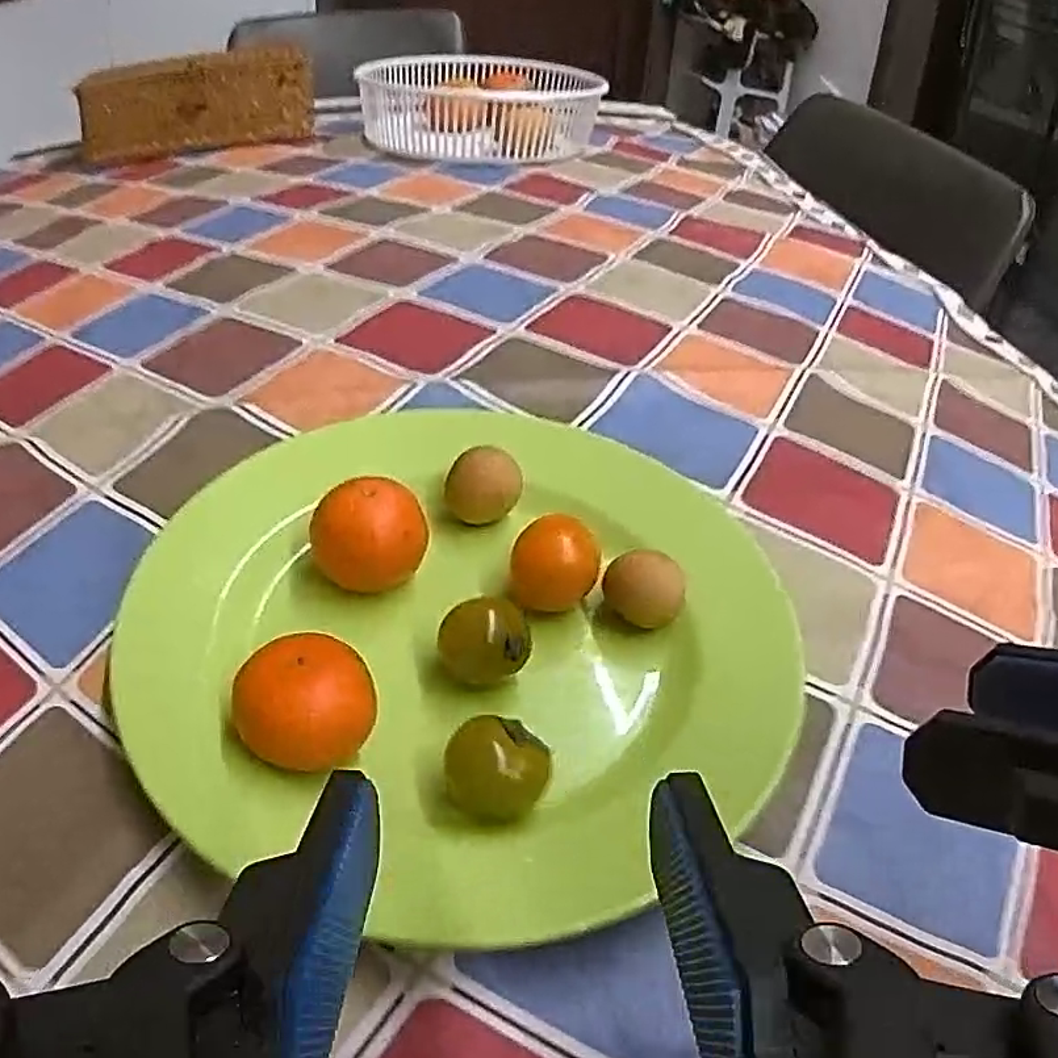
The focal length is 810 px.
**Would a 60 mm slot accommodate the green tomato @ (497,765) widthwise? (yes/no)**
Yes

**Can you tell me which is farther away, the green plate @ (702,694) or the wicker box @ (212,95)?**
The wicker box

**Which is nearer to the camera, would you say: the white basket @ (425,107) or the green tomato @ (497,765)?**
The green tomato

